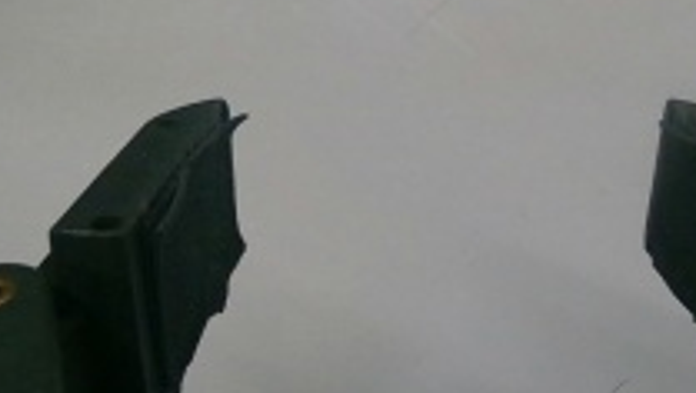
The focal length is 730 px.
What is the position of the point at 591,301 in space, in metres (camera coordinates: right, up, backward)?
(0.054, -0.023, -0.160)

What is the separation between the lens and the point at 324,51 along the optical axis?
251mm

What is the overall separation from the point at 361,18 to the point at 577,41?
0.079 metres

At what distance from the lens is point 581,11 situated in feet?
0.817

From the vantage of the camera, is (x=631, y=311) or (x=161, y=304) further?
(x=631, y=311)

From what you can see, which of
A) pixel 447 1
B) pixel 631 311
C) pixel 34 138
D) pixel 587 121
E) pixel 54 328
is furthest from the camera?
pixel 447 1

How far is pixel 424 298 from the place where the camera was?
167 millimetres

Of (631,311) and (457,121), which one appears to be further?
(457,121)

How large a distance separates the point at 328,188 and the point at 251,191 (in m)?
0.021

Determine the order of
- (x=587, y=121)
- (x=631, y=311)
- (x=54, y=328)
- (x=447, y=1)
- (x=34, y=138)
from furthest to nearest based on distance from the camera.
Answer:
(x=447, y=1), (x=34, y=138), (x=587, y=121), (x=631, y=311), (x=54, y=328)

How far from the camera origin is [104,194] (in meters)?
0.077

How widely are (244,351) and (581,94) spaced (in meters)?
0.124

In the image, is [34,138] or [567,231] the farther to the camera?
[34,138]

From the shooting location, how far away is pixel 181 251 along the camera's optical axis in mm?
81

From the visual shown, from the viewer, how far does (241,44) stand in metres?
0.261

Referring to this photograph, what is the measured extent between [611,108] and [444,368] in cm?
10.0

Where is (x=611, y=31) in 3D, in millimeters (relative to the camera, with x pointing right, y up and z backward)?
(89, 56, -237)

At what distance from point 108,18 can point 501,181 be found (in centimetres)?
18.2

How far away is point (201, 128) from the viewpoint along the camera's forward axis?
3.58 inches

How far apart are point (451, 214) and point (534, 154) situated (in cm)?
3.2

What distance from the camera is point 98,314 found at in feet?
0.241

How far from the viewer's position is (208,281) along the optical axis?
91mm

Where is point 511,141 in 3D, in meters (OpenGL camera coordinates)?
(0.046, 0.016, -0.203)
